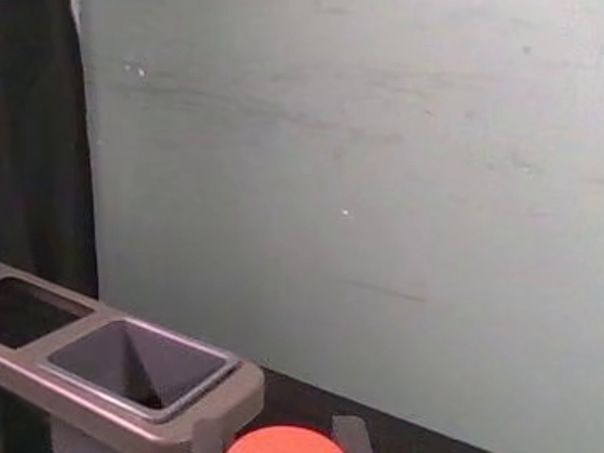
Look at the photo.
Q: What depth would a depth sensor at the camera report for the point at column 138, row 229?
A: 39.1 inches.
Q: Does the gap between the lens and the point at column 316, row 363 exceed 20 inches?
A: Yep.
Q: Estimate the distance that separates the point at column 499, row 297 and the point at column 138, row 229.
A: 20.6 inches.
Q: Any idea how far the point at column 338, row 336 is from the point at column 345, row 290?
A: 2.7 inches.
Q: Tell me the depth offset from the point at column 345, row 290 to the point at column 92, row 187.
A: 6.0 inches.
Q: hey which is further back, the point at column 499, row 297 or the point at column 338, row 336
A: The point at column 338, row 336.
Q: How far does the point at column 31, row 173 lie from the point of view of this shot?
A: 37.8 inches.
Q: How far is the point at column 92, row 187 located from the point at column 316, row 363?
A: 16.9 inches.
